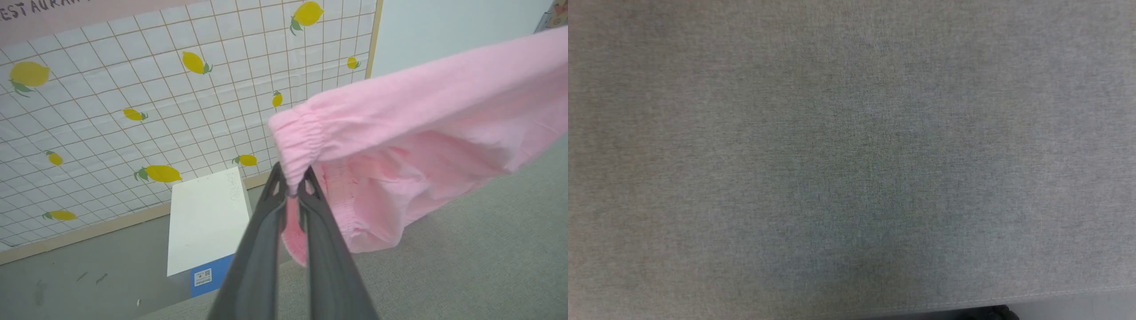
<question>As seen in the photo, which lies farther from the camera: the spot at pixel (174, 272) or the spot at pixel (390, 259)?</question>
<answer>the spot at pixel (174, 272)</answer>
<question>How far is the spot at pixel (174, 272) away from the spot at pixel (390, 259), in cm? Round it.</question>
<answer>49 cm</answer>
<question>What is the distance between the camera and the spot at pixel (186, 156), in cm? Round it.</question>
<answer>65 cm</answer>
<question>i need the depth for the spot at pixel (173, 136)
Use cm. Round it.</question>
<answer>59 cm</answer>
